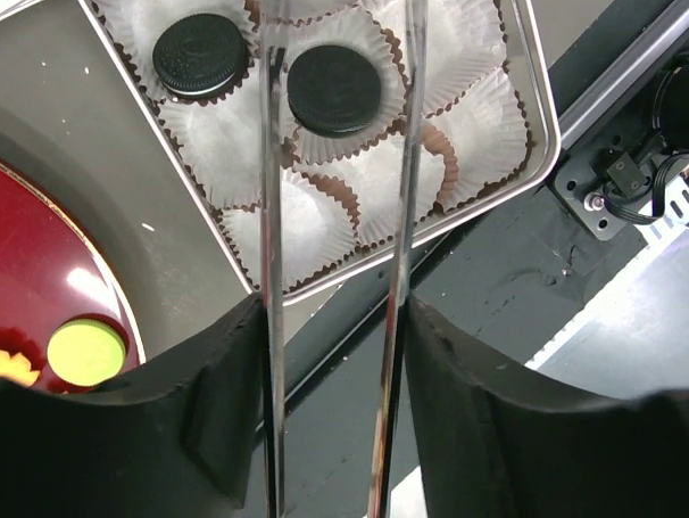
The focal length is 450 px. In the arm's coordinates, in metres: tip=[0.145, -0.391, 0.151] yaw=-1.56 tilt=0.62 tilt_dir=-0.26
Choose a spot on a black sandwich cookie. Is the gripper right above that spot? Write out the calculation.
Black sandwich cookie: pixel (200, 54)
Going straight down, the gripper lands at: (300, 229)
Error right in the image ≈ -0.047 m
Error up in the image ≈ 0.090 m
Image right, in the arm's axes = (cos(yaw), sin(yaw)) = (cos(-1.56), sin(-1.56)) = (0.011, -1.000)
Image up, in the arm's axes = (-sin(yaw), cos(yaw)) = (1.000, 0.011)
Move = error right × image right + error up × image up = -0.047 × (0.011, -1.000) + 0.090 × (1.000, 0.011) = (0.089, 0.048) m
New position = tip + move = (0.145, -0.391) + (0.089, 0.048) = (0.234, -0.343) m
Length of the move = √(0.089² + 0.048²) = 0.101 m
Lined up (within 0.02 m)? 0.101 ≥ 0.02, so no
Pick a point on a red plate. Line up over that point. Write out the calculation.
Red plate: pixel (33, 273)
Going straight down, the gripper lands at: (300, 229)
Error right in the image ≈ -0.155 m
Error up in the image ≈ -0.026 m
Image right, in the arm's axes = (cos(yaw), sin(yaw)) = (cos(-1.56), sin(-1.56)) = (0.011, -1.000)
Image up, in the arm's axes = (-sin(yaw), cos(yaw)) = (1.000, 0.011)
Move = error right × image right + error up × image up = -0.155 × (0.011, -1.000) + (-0.026) × (1.000, 0.011) = (-0.028, 0.155) m
New position = tip + move = (0.145, -0.391) + (-0.028, 0.155) = (0.117, -0.236) m
Length of the move = √((-0.028)² + 0.155²) = 0.158 m
Lined up to begin with (within 0.02 m)? 0.158 ≥ 0.02, so no
